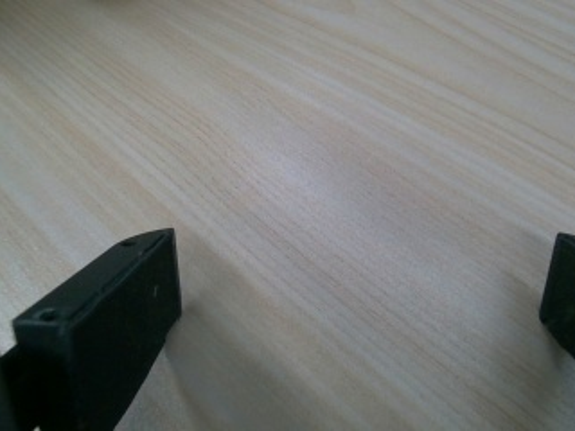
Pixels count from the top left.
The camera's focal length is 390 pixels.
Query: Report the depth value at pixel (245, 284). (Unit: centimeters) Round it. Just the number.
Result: 10
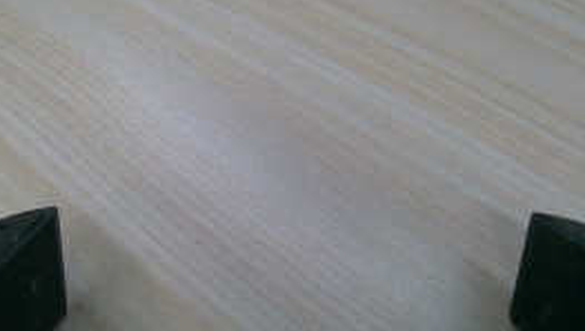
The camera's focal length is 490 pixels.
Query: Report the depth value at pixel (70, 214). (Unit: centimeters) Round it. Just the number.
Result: 10
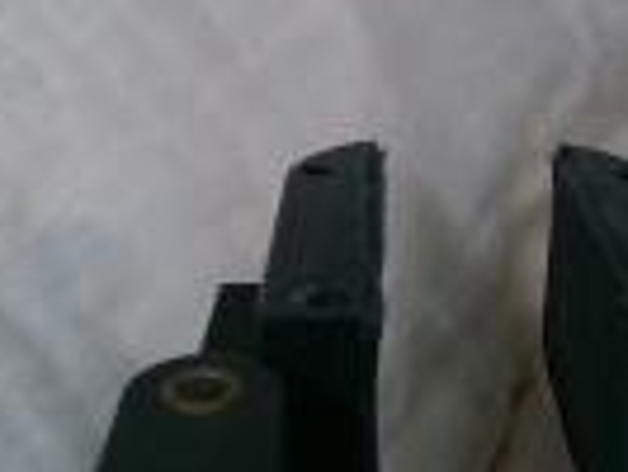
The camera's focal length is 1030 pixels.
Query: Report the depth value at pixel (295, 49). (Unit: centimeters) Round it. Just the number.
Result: 13
